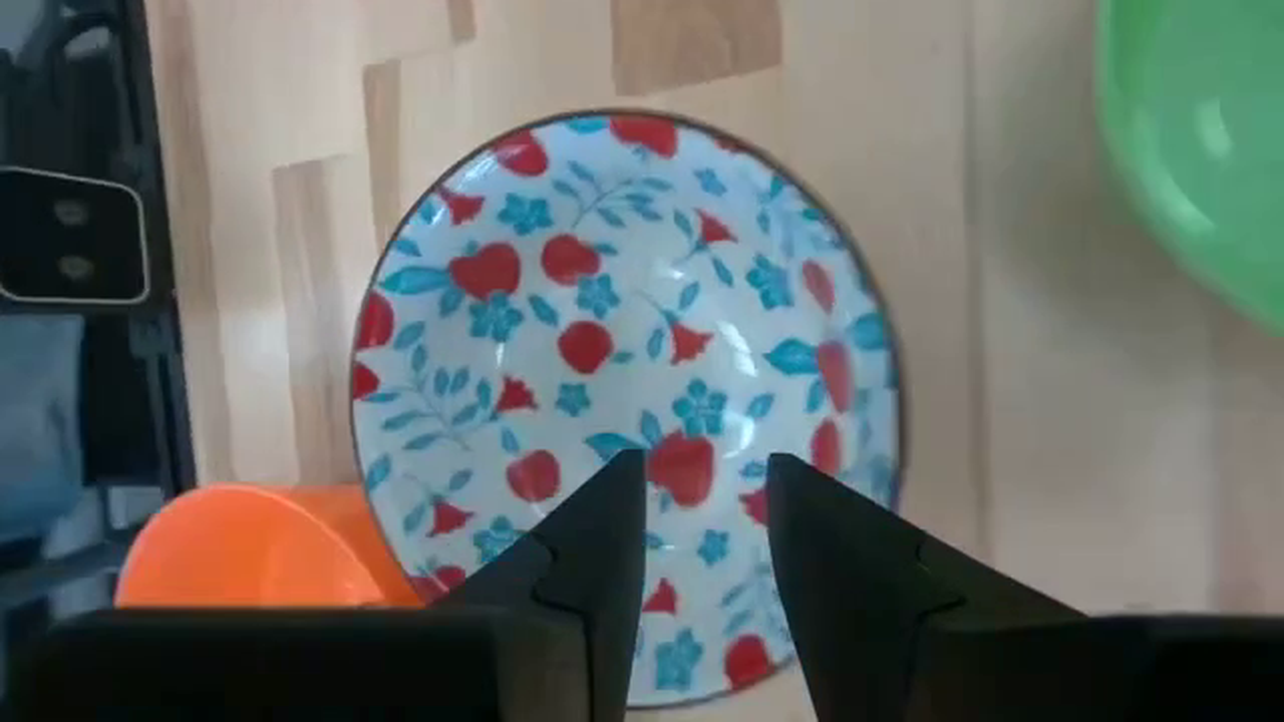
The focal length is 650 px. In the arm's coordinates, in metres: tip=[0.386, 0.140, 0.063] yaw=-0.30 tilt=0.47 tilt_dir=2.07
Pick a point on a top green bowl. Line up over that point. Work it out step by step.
Top green bowl: pixel (1188, 51)
Where the gripper would land: (761, 434)
Gap right in the picture: about 0.087 m
Gap up in the picture: about 0.084 m
Picture right, in the arm's axes = (cos(yaw), sin(yaw)) = (cos(-0.30), sin(-0.30)) = (0.955, -0.296)
Picture up, in the arm's axes = (-sin(yaw), cos(yaw)) = (0.296, 0.955)
Move = gap right * picture right + gap up * picture up = 0.087 * (0.955, -0.296) + 0.084 * (0.296, 0.955) = (0.108, 0.054) m
New position = tip + move = (0.386, 0.140) + (0.108, 0.054) = (0.494, 0.194) m
Distance to move = sqrt(0.108^2 + 0.054^2) = 0.121 m
Already lined up (within 0.02 m)? 0.121 >= 0.02, so no
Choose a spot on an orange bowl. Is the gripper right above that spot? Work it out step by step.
Orange bowl: pixel (247, 544)
Where the gripper would land: (761, 434)
Gap right in the picture: about -0.172 m
Gap up in the picture: about -0.046 m
Picture right, in the arm's axes = (cos(yaw), sin(yaw)) = (cos(-0.30), sin(-0.30)) = (0.955, -0.296)
Picture up, in the arm's axes = (-sin(yaw), cos(yaw)) = (0.296, 0.955)
Move = gap right * picture right + gap up * picture up = -0.172 * (0.955, -0.296) + (-0.046) * (0.296, 0.955) = (-0.178, 0.007) m
New position = tip + move = (0.386, 0.140) + (-0.178, 0.007) = (0.208, 0.147) m
Distance to move = sqrt((-0.178)^2 + 0.007^2) = 0.178 m
Lined up (within 0.02 m)? 0.178 >= 0.02, so no
